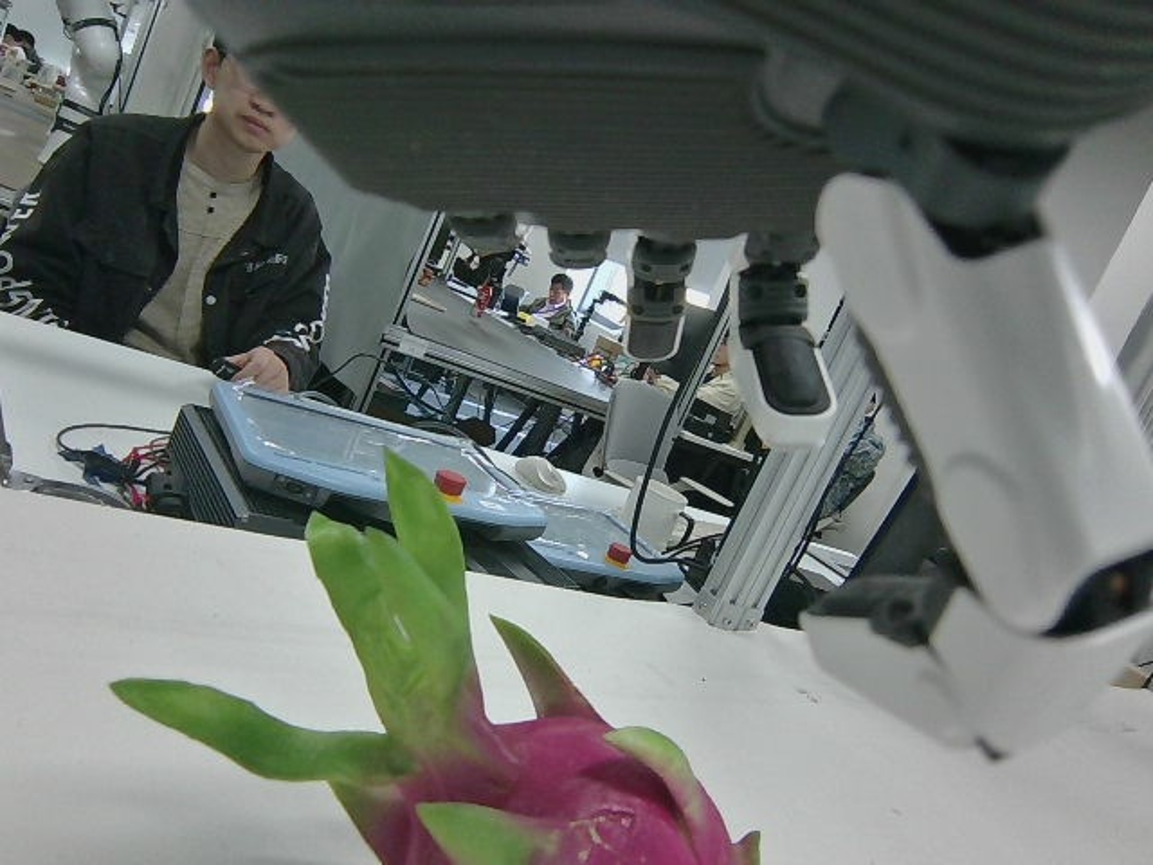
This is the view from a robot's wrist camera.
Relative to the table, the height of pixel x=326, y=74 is 9.9 in.
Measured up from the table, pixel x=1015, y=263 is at 10.3 in.
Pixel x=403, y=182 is 9.7 in above the table.
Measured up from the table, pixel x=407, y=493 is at 6.0 in.
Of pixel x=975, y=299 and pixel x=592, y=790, pixel x=592, y=790 is lower.
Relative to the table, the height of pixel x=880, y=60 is 10.6 in.
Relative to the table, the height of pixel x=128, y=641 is 0.0 in.
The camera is 9.7 in above the table.
